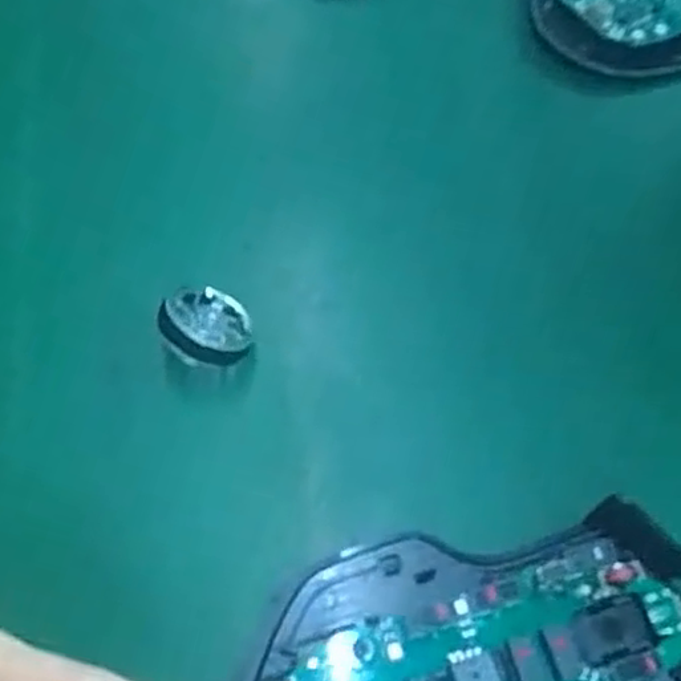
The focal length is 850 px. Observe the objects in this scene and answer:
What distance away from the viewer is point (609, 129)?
1.029ft

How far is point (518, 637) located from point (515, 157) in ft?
0.659

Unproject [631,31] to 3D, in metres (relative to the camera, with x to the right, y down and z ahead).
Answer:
(0.097, -0.103, 0.287)

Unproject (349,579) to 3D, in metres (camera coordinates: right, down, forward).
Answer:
(0.002, 0.061, 0.216)

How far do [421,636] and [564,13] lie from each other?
215 millimetres

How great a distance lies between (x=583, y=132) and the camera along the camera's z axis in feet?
1.039

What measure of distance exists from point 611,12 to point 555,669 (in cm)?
21.2

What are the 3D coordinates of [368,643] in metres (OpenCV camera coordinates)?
(0.007, 0.073, 0.204)

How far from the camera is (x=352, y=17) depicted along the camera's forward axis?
12.32 inches

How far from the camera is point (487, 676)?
19.9 centimetres

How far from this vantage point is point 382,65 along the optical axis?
0.327 metres

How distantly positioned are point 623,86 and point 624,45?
0.044ft

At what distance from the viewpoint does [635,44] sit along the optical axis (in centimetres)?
28.8

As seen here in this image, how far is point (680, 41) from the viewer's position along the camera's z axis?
289mm

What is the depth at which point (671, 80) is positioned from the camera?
0.968 feet

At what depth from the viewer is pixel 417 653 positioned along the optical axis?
0.202 meters
